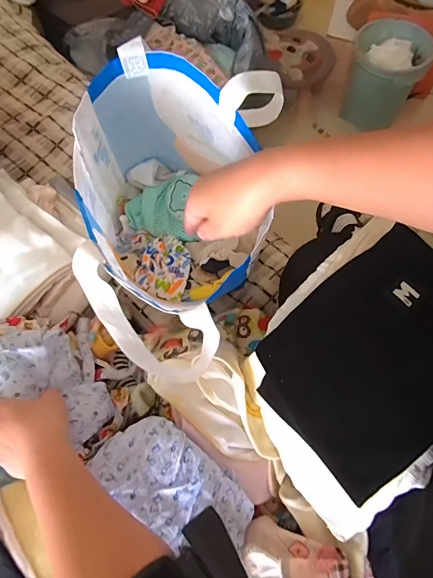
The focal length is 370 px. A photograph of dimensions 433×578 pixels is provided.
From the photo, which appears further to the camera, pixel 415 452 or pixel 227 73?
pixel 227 73

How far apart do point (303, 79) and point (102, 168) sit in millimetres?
1062

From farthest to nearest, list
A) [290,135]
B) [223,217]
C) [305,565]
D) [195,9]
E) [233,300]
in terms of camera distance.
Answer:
[290,135], [195,9], [233,300], [305,565], [223,217]

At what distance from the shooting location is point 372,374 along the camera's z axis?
0.37 metres

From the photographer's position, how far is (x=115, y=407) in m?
0.46

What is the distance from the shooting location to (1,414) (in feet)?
1.21

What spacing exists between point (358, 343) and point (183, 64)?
32.4 centimetres

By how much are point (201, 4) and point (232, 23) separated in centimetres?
12.9

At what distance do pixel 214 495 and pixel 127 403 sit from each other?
15.7 cm

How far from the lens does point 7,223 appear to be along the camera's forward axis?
0.54 metres

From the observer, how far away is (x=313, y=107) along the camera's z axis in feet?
4.33

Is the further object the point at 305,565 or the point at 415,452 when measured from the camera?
the point at 305,565

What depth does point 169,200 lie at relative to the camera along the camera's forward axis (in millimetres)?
536

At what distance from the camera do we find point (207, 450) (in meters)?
0.42

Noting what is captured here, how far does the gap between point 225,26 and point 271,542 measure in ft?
4.01

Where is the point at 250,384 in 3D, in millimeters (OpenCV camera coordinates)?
(41, 115, 443)

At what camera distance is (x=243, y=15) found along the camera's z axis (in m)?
0.99

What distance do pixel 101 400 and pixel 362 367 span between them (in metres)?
0.29

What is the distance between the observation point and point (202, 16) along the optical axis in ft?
3.62

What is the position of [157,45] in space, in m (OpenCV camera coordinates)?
(-0.189, -0.788, 1.184)

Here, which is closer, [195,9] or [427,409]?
[427,409]

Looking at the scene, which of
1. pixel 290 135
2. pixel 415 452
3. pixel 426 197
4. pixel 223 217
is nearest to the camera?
pixel 426 197

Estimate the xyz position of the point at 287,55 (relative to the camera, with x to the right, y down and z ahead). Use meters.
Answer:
(0.248, -0.820, 1.285)
